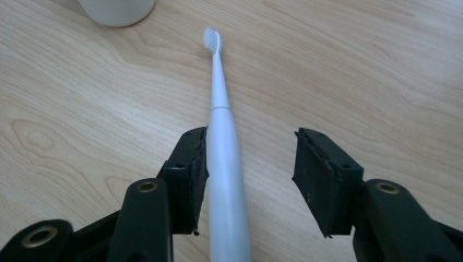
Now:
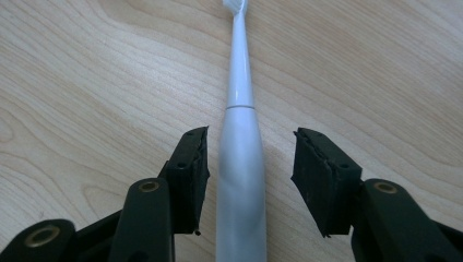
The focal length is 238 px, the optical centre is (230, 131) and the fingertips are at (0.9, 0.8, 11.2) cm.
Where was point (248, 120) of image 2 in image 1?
[226, 119]
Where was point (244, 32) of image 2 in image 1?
[220, 62]
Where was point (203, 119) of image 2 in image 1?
[197, 124]
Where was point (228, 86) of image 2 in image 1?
[212, 98]
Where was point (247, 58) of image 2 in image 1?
[223, 77]
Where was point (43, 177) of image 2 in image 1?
[74, 173]
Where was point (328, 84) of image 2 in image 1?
[283, 94]
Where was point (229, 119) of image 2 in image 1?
[212, 119]
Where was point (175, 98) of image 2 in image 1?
[173, 111]
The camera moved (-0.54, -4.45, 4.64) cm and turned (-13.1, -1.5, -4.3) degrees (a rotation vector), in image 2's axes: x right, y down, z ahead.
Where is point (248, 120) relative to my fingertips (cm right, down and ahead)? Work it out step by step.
Same point in image 1: (226, 119)
Lens distortion: small
Without the rotation = (226, 119) rotated by (13.1, 1.5, 4.3) degrees = (235, 63)
Shift in y = 63 − 120 = -57 px
Pixels from centre = 63 − 131 = -68 px
Depth = (focal length × move down − pixels from centre × move ahead) ÷ shift = (238 × (-4.45) − (-68) × 4.64) ÷ (-57) = (-1059.1 − (-315.52)) ÷ (-57) = -743.58 ÷ (-57) = 13.0 cm
Right of the camera = (x − centre x) × depth ÷ focal length = (248 − 230) × 13.0 ÷ 238 = 1.0 cm
Down from the camera = (y − centre y) × depth ÷ focal length = (120 − 131) × 13.0 ÷ 238 = -0.6 cm
Offset = (right, down, depth) − fingertips = (1.0, -0.6, 13.0) − (0.9, 0.8, 11.2) = (0.1, -1.4, 1.8) cm
Between the fingers? no
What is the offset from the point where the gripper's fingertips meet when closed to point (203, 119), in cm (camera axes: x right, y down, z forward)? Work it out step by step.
Same point in image 1: (197, 124)
Lens distortion: small
Without the rotation = (197, 124) rotated by (13.1, 1.5, 4.3) degrees = (205, 66)
Shift in y = 66 − 119 = -53 px
Pixels from centre = 66 − 131 = -65 px
Depth = (focal length × move down − pixels from centre × move ahead) ÷ shift = (238 × (-4.45) − (-65) × 4.64) ÷ (-53) = (-1059.1 − (-301.6)) ÷ (-53) = -757.5 ÷ (-53) = 14.3 cm
Right of the camera = (x − centre x) × depth ÷ focal length = (203 − 230) × 14.3 ÷ 238 = -1.6 cm
Down from the camera = (y − centre y) × depth ÷ focal length = (119 − 131) × 14.3 ÷ 238 = -0.7 cm
Offset = (right, down, depth) − fingertips = (-1.6, -0.7, 14.3) − (0.9, 0.8, 11.2) = (-2.5, -1.5, 3.1) cm
Between the fingers? no
